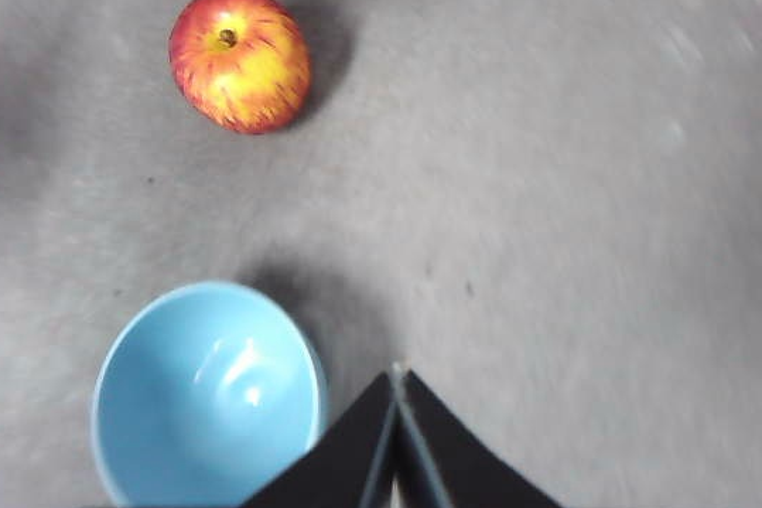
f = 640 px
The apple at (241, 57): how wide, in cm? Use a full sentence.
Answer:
Edge to edge, the apple at (241, 57) spans 8.0cm.
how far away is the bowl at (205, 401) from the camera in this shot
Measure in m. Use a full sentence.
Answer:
In this image, the depth of the bowl at (205, 401) is roughly 0.367m.
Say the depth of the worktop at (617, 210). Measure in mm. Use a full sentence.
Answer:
The distance between the lens and the worktop at (617, 210) is 325mm.
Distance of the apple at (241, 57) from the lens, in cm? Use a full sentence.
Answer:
The apple at (241, 57) sits 33.2cm from the camera.
